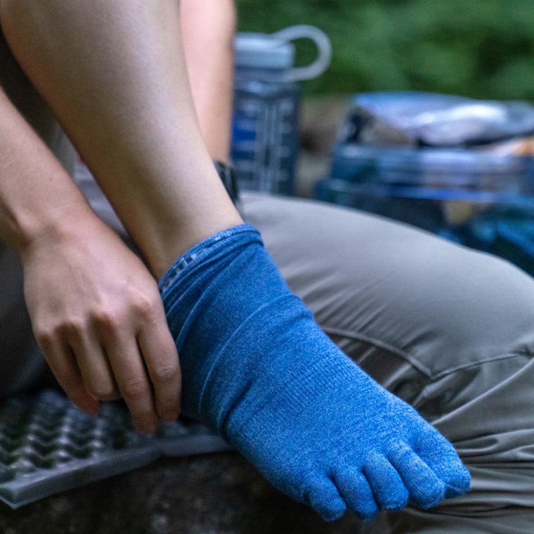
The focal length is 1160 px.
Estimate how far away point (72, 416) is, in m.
0.56
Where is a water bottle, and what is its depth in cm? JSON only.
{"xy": [270, 106], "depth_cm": 134.1}
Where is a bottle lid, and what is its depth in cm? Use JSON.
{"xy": [263, 51], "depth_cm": 131.0}
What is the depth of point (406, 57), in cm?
186.8
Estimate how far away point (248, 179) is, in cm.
135.0
